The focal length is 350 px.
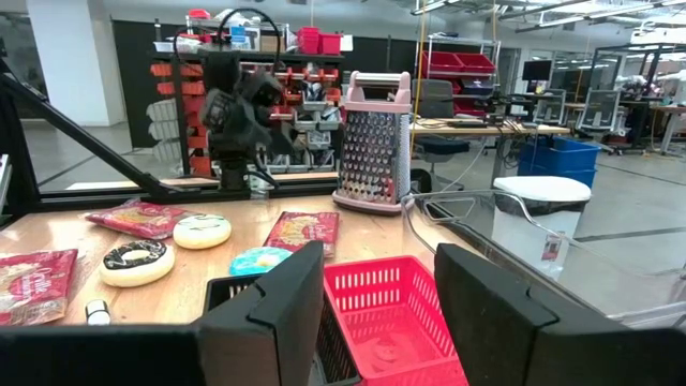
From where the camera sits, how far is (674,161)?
484.8 cm

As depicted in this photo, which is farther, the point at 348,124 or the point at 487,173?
the point at 487,173

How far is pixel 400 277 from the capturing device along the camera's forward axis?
15.28 inches

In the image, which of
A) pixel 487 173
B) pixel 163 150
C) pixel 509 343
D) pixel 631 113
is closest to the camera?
pixel 509 343

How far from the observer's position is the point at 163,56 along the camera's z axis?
92.81 inches

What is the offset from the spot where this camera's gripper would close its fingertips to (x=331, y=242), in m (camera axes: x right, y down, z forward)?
(-0.029, 0.056, 0.428)

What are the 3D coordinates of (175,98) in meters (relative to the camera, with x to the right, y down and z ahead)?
(-1.209, -0.695, 2.472)

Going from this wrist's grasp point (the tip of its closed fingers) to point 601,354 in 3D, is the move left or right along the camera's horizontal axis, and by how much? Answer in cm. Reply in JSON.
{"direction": "right", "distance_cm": 2.4}

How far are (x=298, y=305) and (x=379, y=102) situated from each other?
580 millimetres

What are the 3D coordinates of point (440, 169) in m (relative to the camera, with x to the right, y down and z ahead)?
(0.994, -0.259, 3.582)

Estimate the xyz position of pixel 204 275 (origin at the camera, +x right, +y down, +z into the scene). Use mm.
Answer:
(-181, 104, 448)

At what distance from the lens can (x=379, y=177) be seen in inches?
25.37

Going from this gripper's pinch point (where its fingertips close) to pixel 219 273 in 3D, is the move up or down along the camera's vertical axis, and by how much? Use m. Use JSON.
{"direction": "down", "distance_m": 0.085}

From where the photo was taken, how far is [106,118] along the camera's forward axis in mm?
4548

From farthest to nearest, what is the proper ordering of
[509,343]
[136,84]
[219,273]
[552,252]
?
1. [136,84]
2. [552,252]
3. [219,273]
4. [509,343]

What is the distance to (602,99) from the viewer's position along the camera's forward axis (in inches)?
195.88

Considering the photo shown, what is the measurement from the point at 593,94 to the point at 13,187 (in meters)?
6.280

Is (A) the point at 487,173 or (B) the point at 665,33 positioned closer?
(A) the point at 487,173

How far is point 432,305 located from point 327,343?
0.376ft

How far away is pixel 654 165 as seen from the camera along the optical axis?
4681 millimetres

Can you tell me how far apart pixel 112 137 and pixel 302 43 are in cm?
327.6

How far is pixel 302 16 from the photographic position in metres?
4.477

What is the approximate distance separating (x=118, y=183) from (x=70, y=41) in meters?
4.946

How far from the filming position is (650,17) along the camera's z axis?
475.0 cm

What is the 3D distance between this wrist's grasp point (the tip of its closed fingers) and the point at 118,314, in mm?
380

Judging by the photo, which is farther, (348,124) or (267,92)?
(348,124)

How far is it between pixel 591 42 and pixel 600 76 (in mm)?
508
